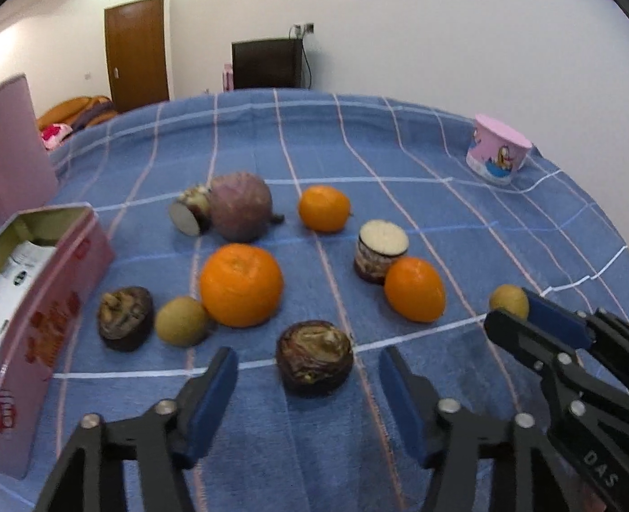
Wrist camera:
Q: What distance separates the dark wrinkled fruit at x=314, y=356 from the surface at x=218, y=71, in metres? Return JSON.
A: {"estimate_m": 2.950}
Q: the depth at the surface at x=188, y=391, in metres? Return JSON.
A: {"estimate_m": 0.076}
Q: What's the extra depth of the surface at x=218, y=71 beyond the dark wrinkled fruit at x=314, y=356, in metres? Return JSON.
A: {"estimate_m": 2.059}
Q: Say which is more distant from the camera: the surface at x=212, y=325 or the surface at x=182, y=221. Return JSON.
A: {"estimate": "surface at x=182, y=221"}
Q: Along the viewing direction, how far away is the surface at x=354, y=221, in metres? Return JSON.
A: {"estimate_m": 0.227}
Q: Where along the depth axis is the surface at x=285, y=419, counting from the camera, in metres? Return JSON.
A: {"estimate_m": 0.110}
